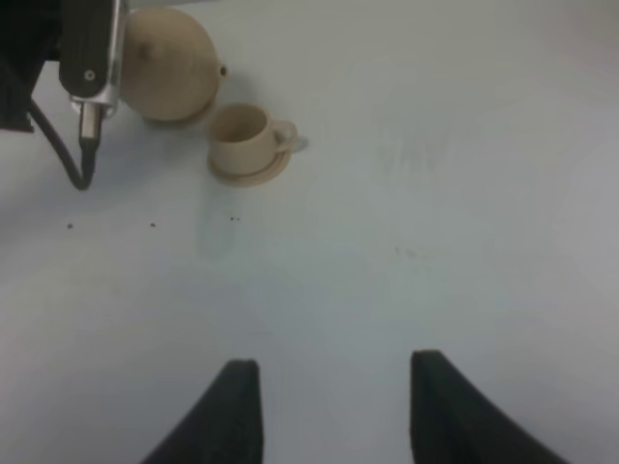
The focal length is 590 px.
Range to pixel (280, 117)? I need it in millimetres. 566 millimetres
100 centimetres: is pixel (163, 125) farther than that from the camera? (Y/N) N
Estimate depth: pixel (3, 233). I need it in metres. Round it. 0.49 metres
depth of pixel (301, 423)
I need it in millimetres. 363 millimetres
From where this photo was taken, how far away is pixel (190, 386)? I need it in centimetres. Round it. 39 centimetres
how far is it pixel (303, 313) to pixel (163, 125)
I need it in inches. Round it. 10 inches
